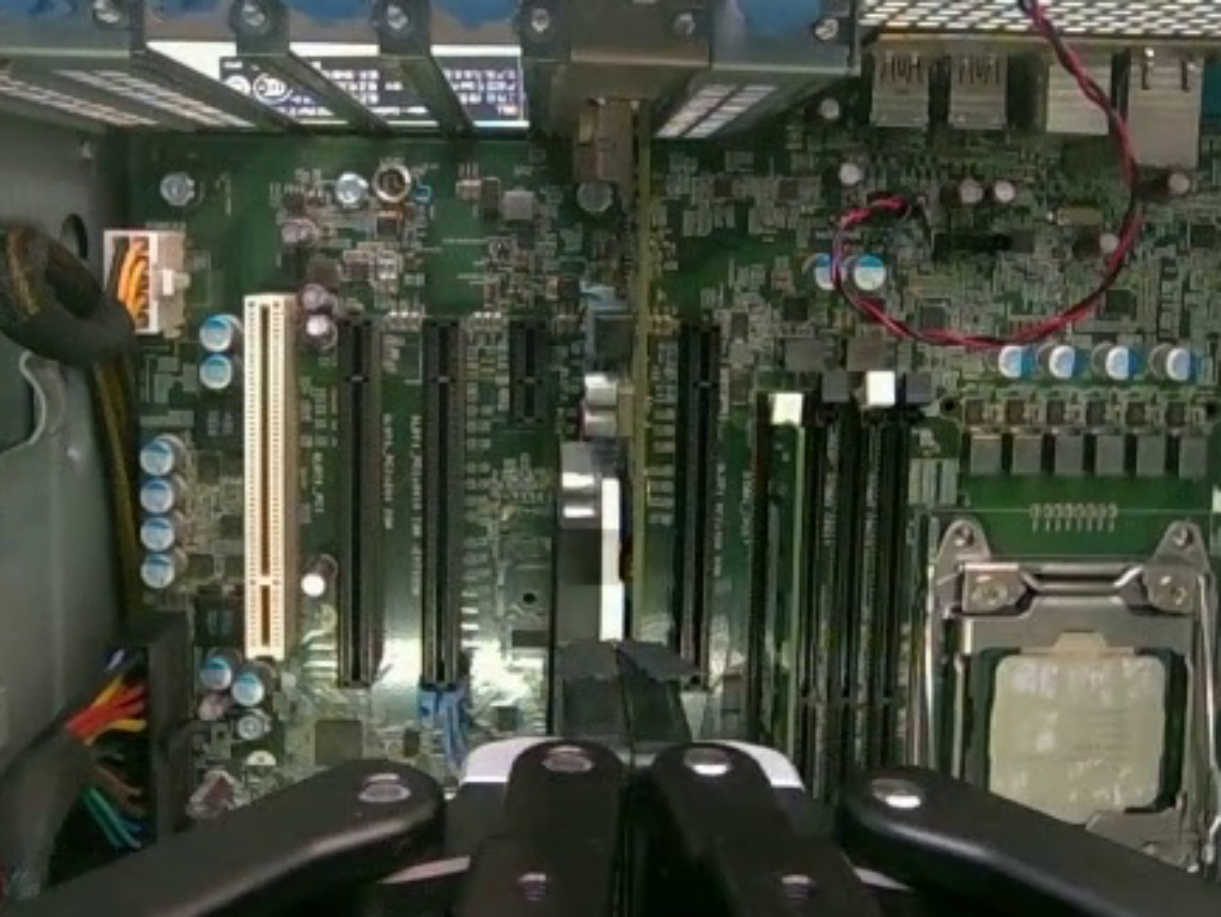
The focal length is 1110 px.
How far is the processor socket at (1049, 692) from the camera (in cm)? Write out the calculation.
Physical size ≈ 7.4 cm
Endpoints: (921, 691), (1214, 695)
Size in the image = √((1214 − 921)² + (695 − 691)²) = 293 px
Distance = focal length × physical size / size in the image = 1110 × 7.4 / 293 = 28.0 cm
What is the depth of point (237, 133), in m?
0.266
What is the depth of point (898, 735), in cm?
27.6
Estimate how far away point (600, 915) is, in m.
0.080
